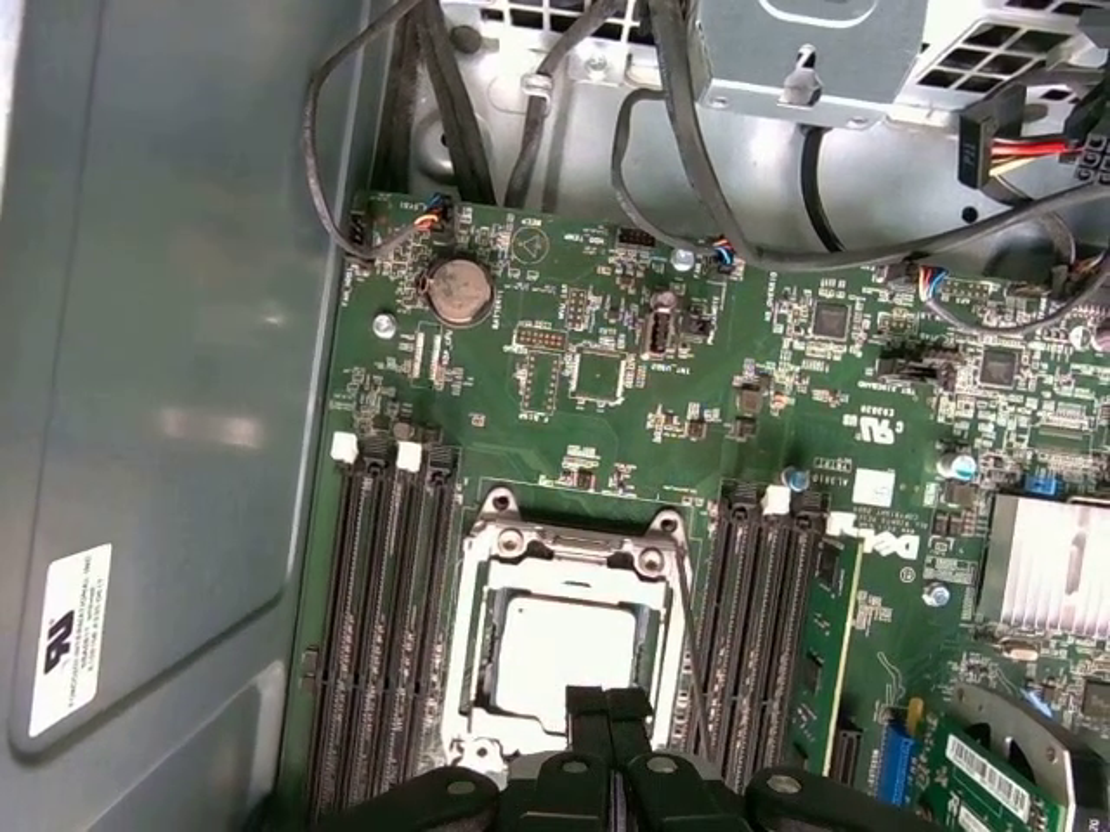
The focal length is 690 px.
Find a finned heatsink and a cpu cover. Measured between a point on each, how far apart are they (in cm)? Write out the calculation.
Finned heatsink: pixel (1048, 564), depth ~ 21.7 cm
Cpu cover: pixel (467, 668), depth ~ 22.8 cm
Gap in the image plane ~ 19.1 cm
Depth gap = 22.8 - 21.7 = 1.1 cm
Total distance = sqrt(gap in the image plane**2 + depth gap**2) = sqrt(19.1**2 + 1.1**2) = 19.1 cm
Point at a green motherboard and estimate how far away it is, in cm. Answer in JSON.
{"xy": [590, 375], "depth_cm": 22.8}
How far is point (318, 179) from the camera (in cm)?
18.9
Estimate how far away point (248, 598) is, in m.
0.194
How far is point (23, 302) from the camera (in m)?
0.098
